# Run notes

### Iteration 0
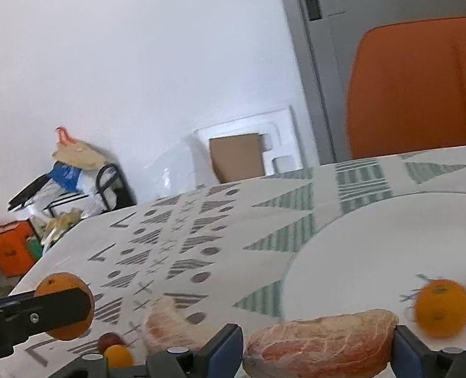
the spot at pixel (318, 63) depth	1.575 meters.
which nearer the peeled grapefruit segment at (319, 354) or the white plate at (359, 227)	The peeled grapefruit segment.
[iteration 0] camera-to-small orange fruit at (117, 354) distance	0.286 meters.

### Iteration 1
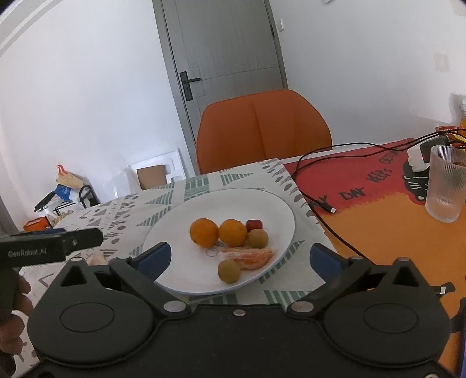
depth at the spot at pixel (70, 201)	1.467 meters.

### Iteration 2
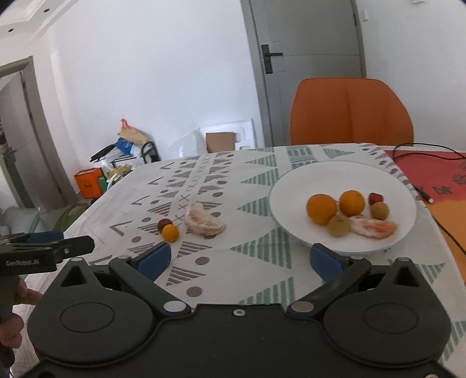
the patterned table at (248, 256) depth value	0.256 meters.
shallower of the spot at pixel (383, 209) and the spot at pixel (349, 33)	The spot at pixel (383, 209).
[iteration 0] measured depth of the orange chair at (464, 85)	0.644 meters.
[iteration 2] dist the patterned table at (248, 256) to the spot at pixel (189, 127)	1.709 meters.
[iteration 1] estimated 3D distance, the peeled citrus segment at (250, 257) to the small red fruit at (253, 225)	0.059 meters.
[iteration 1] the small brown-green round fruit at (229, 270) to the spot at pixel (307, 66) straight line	1.347 meters.
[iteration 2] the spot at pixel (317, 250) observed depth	0.115 meters.
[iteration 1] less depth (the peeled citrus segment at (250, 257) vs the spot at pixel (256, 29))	The peeled citrus segment at (250, 257).
